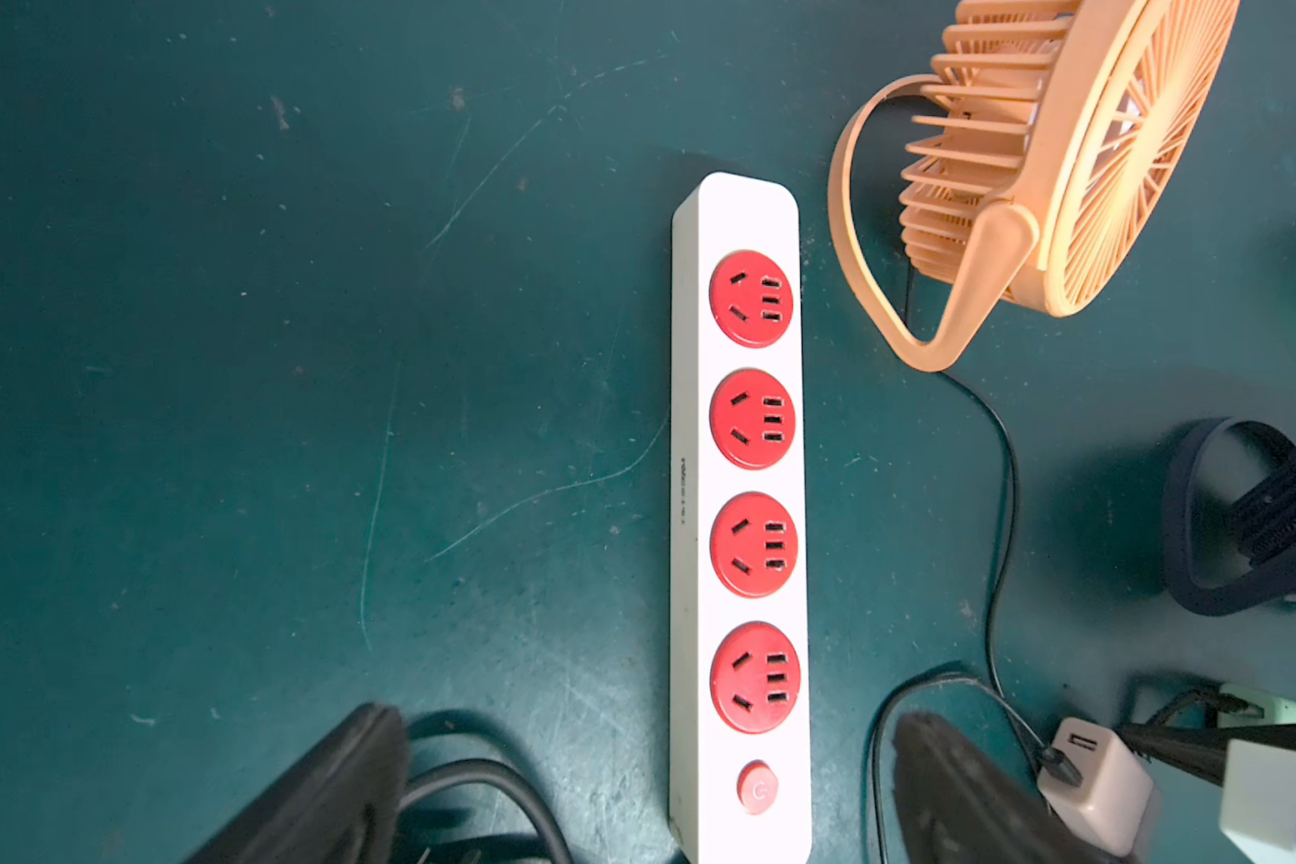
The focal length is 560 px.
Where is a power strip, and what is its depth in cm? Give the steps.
Pixel: (738, 590)
Edges: (672, 533), (805, 530)
Span in the image = √((805 − 672)² + (533 − 530)²) = 133 px
Physical span ≈ 5.0 cm
Depth = focal length × physical span / span in the image = 560 × 5.0 / 133 = 21.1 cm
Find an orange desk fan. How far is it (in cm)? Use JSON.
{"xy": [1072, 79], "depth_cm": 17.2}
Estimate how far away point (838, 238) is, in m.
0.27
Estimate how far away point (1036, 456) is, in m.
0.29
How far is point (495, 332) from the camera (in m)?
0.21
